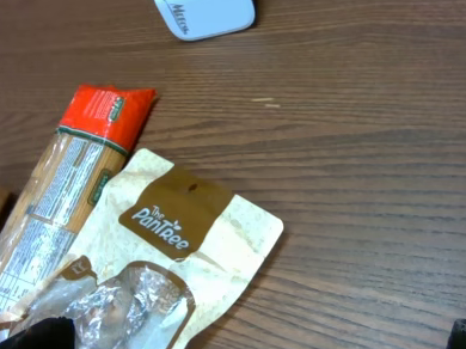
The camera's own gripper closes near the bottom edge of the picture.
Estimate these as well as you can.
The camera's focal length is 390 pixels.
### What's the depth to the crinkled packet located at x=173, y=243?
27.8 centimetres

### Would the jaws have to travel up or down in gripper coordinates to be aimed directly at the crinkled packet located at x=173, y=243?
down

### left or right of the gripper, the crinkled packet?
left

